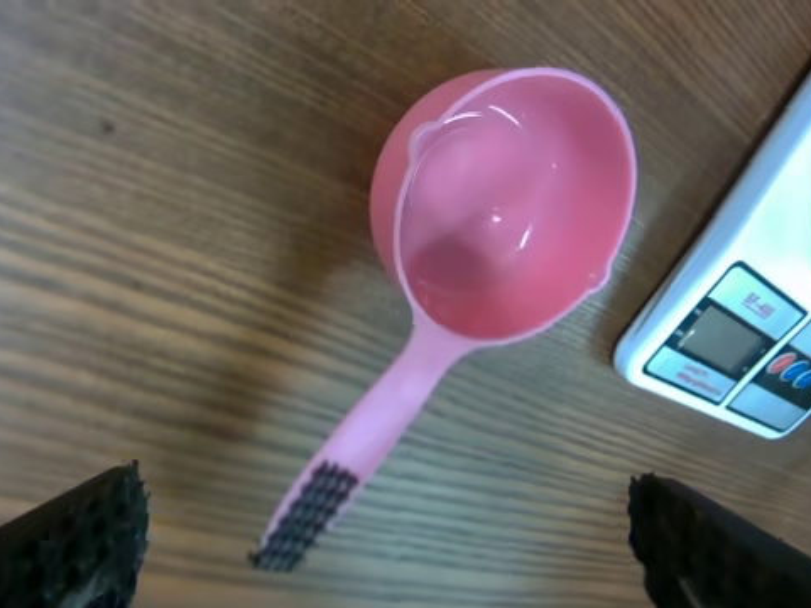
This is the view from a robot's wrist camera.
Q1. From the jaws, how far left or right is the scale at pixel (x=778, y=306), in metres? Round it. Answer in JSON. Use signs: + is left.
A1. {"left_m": -0.16}

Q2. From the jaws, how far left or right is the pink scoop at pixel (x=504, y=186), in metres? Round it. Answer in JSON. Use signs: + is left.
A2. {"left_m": -0.03}

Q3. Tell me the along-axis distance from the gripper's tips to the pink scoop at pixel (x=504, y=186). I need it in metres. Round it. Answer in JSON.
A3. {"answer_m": 0.10}

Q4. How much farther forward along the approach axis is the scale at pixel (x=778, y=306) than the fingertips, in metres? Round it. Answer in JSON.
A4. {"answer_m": 0.13}

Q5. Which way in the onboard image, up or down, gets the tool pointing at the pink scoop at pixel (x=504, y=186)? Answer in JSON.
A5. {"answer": "up"}

